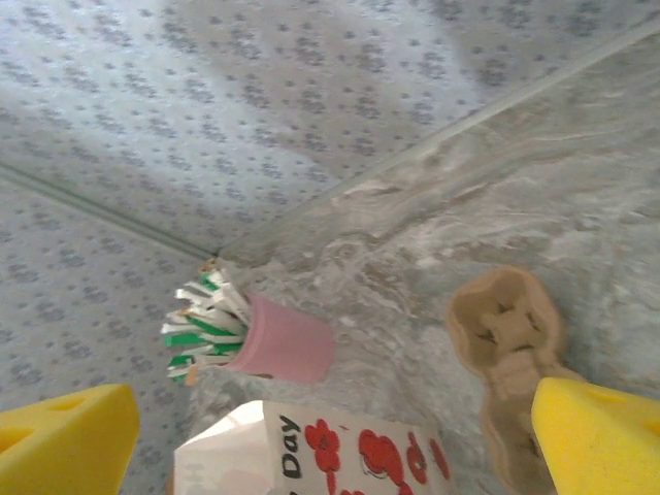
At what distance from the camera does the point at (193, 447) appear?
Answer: Approximately 13.1in
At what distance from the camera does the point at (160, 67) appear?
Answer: Approximately 22.8in
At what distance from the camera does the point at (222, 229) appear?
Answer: Approximately 38.0in
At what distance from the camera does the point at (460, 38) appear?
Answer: Approximately 20.6in
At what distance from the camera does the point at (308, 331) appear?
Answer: Approximately 23.5in
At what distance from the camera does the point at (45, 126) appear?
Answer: Approximately 27.0in
